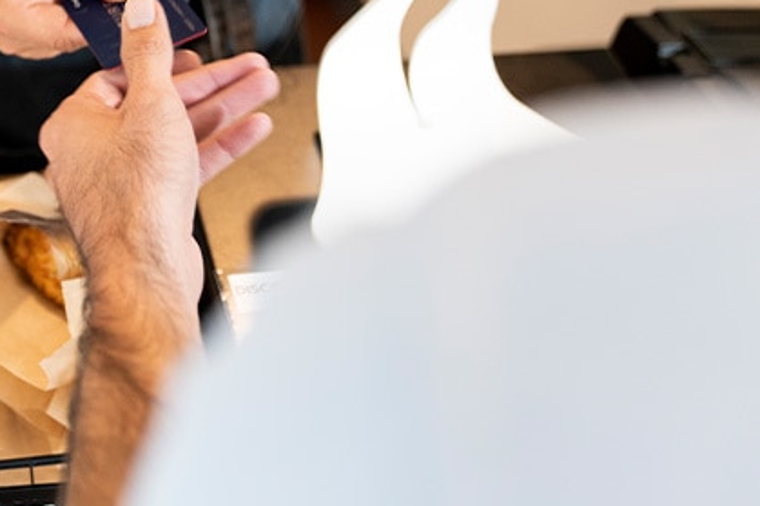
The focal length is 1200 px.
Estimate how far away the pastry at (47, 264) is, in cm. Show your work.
Endpoints: (11, 223), (70, 280)
Physical size ≈ 5.5 cm
Size in pixels = √((70 - 11)² + (280 - 223)²) = 82 px
Distance = focal length · physical size / size in pixels = 1200 · 5.5 / 82 = 80.5 cm
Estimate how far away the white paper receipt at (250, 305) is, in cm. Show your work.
Endpoints: (244, 272), (244, 335)
Physical size ≈ 3.9 cm
Size in pixels = 335 - 272 = 63 px
Distance = focal length · physical size / size in pixels = 1200 · 3.9 / 63 = 74.3 cm
